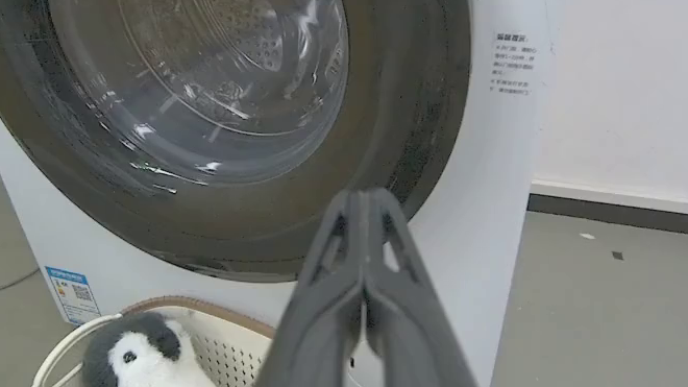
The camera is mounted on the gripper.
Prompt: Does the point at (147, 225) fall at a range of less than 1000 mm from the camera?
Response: Yep.

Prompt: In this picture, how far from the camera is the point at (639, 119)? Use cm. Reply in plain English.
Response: The point at (639, 119) sits 86.3 cm from the camera.

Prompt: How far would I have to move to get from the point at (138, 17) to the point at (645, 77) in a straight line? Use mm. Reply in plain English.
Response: The Euclidean distance from the point at (138, 17) to the point at (645, 77) measures 768 mm.

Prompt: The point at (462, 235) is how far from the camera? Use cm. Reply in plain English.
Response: Along the camera's viewing axis, the point at (462, 235) is 48.1 cm out.

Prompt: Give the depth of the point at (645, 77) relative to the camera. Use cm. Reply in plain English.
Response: Seen from the camera, the point at (645, 77) lies at a depth of 82.2 cm.

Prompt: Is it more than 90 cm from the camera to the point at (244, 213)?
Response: Nope.

